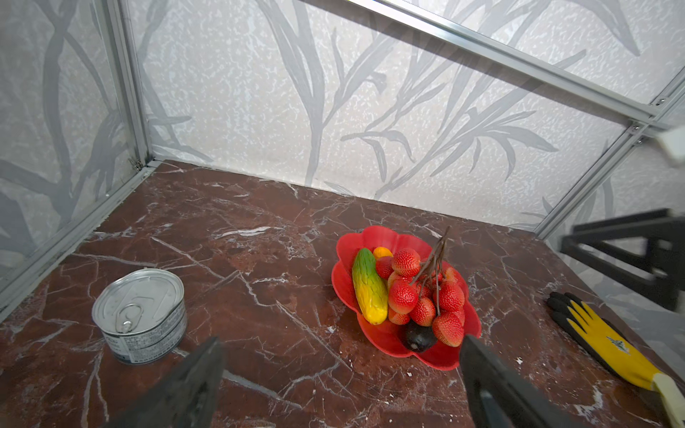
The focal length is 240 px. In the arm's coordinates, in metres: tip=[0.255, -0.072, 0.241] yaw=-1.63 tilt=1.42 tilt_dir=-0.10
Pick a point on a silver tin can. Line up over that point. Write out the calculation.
Silver tin can: at (143, 314)
Where the gripper would land: below the image
Gap right in the image ≈ -0.159 m
Gap up in the image ≈ 0.102 m
Image right, in the arm's axes = (cos(yaw), sin(yaw)) = (cos(-1.63), sin(-1.63)) = (-0.059, -0.998)
Image up, in the arm's axes = (-sin(yaw), cos(yaw)) = (0.998, -0.059)
Move = gap right × image right + gap up × image up = -0.159 × (-0.059, -0.998) + 0.102 × (0.998, -0.059) = (0.111, 0.153) m
New position = tip + move = (0.255, -0.072) + (0.111, 0.153) = (0.366, 0.081) m
Length of the move = √(0.111² + 0.153²) = 0.189 m
Already lined up (within 0.02 m)? 0.189 ≥ 0.02, so no
